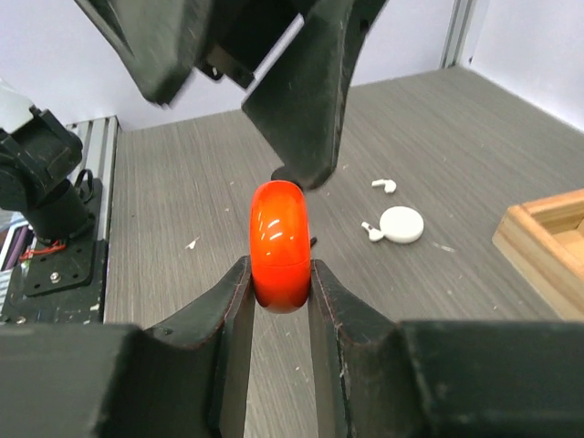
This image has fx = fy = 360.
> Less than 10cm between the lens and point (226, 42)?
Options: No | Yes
No
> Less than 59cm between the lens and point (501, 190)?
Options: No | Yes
Yes
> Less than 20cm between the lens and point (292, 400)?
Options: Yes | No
No
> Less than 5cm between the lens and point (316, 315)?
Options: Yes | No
No
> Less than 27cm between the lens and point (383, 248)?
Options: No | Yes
No
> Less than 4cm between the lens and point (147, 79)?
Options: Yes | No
No
